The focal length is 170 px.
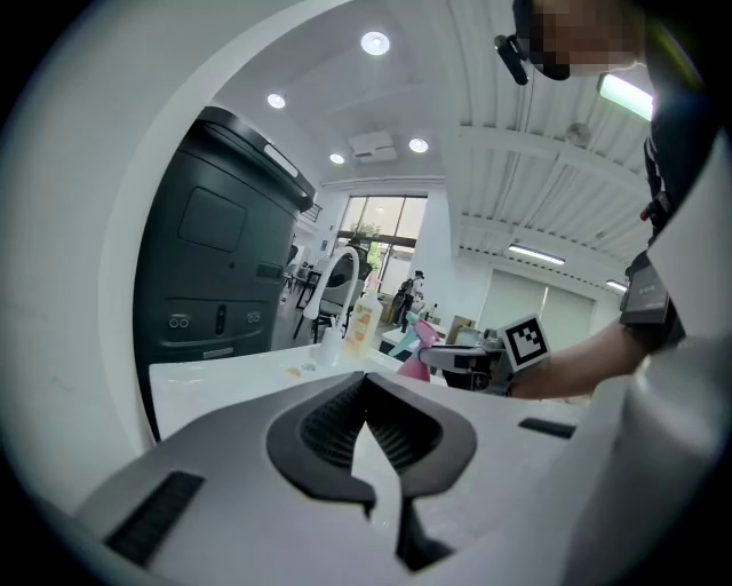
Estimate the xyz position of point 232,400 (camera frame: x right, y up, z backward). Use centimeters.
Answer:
(-25.4, -20.8, -24.8)

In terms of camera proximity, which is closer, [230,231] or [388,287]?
[230,231]

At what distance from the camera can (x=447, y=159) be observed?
1.60 metres

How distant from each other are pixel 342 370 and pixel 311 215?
7000mm

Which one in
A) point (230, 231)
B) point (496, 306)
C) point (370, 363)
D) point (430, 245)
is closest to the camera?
point (230, 231)

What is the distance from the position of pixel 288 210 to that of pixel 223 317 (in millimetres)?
395

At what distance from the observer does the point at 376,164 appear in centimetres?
519.3

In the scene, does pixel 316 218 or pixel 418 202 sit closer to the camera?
pixel 418 202

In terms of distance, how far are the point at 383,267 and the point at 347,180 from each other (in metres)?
3.57

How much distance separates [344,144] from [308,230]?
3.32 m

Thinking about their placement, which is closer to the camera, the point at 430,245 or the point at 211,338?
the point at 211,338

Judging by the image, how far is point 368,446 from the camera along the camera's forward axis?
0.30 meters

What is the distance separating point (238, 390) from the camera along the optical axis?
27.3cm

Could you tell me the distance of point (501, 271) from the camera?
4064 millimetres

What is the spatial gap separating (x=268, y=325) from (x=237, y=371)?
11.56 inches

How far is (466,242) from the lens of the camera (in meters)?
4.03

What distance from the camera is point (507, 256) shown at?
3.92 meters

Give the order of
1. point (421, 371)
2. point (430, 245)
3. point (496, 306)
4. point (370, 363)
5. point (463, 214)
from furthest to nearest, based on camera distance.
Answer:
point (430, 245)
point (496, 306)
point (463, 214)
point (370, 363)
point (421, 371)

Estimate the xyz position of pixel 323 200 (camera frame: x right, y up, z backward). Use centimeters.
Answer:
(-178.8, 378.2, -662.9)

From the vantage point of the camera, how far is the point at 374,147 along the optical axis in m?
4.24

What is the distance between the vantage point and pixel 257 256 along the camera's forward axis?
466mm

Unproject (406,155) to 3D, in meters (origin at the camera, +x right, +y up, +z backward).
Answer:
(1.220, 4.089, -4.321)

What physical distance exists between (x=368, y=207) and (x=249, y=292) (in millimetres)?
6563
